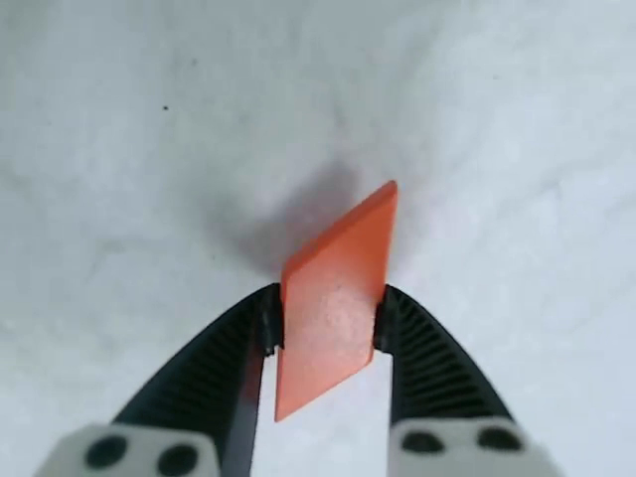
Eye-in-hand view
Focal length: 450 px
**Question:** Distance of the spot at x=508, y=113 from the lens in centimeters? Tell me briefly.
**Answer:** Approximately 12.3 cm.

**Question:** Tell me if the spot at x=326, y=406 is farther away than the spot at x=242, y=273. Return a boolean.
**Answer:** True

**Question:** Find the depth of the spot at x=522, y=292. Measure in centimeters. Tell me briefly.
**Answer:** About 14.3 cm from the camera.

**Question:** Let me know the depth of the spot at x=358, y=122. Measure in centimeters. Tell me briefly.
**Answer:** I'd say 12.2 cm.

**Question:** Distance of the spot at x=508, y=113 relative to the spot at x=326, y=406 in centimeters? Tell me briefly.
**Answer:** I'd say 11.3 cm.

